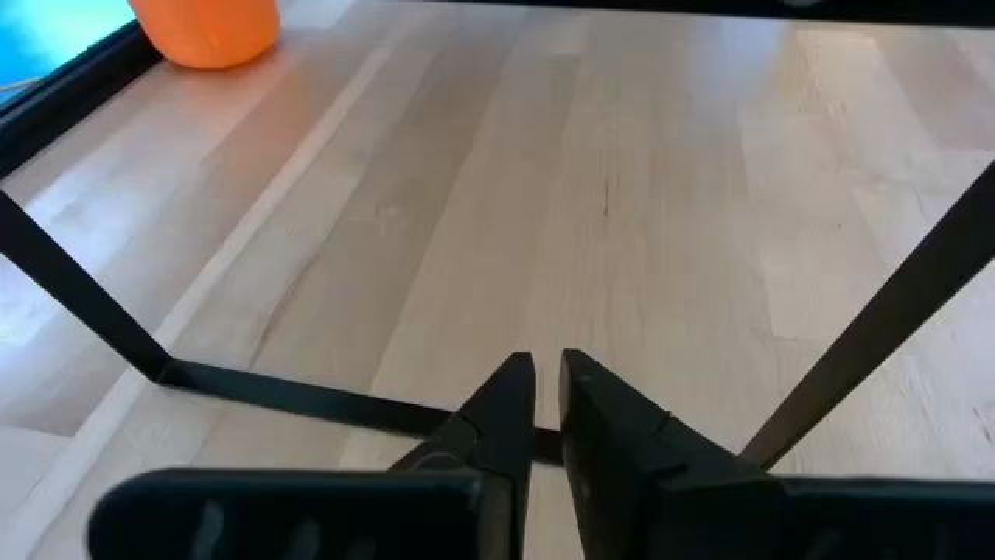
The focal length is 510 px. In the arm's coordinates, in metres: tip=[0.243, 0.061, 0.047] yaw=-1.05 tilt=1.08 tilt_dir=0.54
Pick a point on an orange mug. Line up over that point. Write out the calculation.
Orange mug: pixel (209, 33)
Spot straight below the gripper: (542, 483)
Gap right in the picture ≈ -0.201 m
Gap up in the picture ≈ 0.279 m
Picture right, in the arm's axes = (cos(yaw), sin(yaw)) = (cos(-1.05), sin(-1.05)) = (0.498, -0.867)
Picture up, in the arm's axes = (-sin(yaw), cos(yaw)) = (0.867, 0.498)
Move = gap right × picture right + gap up × picture up = -0.201 × (0.498, -0.867) + 0.279 × (0.867, 0.498) = (0.142, 0.313) m
Target = tip + move = (0.243, 0.061) + (0.142, 0.313) = (0.385, 0.374) m
Length of the move = √(0.142² + 0.313²) = 0.344 m
Lined up already (within 0.02 m)? 0.344 ≥ 0.02, so no
